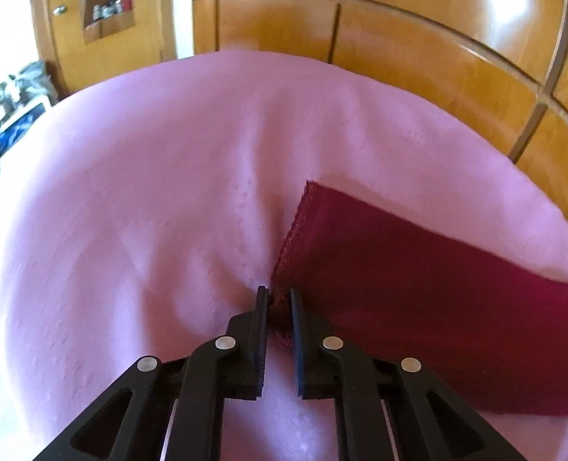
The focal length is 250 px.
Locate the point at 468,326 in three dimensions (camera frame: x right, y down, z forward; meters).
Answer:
(0.124, 0.064, 0.125)

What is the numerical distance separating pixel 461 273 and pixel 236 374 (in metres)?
0.17

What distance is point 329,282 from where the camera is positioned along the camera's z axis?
13.1cm

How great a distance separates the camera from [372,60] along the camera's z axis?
34.8 centimetres

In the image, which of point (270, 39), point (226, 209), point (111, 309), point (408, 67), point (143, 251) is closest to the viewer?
point (111, 309)

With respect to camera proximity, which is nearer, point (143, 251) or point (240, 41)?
point (143, 251)

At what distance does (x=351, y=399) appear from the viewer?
0.05 meters

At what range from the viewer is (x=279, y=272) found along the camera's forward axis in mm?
132

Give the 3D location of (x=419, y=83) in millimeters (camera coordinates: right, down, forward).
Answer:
(226, -243, 319)

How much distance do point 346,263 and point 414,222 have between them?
74 mm

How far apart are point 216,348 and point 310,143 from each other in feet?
0.56

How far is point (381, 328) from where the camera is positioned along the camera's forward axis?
0.12 metres

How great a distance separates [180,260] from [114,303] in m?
0.05

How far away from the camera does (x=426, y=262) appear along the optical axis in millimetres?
148

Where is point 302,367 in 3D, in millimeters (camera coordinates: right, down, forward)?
(6, 43, 71)

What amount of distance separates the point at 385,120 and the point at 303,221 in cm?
16.8

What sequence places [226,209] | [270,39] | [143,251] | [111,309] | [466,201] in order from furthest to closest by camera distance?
1. [270,39]
2. [466,201]
3. [226,209]
4. [143,251]
5. [111,309]

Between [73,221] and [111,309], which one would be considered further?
[73,221]

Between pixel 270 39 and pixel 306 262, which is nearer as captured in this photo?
pixel 306 262

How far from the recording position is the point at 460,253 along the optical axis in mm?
159

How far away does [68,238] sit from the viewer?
0.13 metres

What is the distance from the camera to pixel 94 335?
0.10 metres

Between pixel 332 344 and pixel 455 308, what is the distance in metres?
0.11
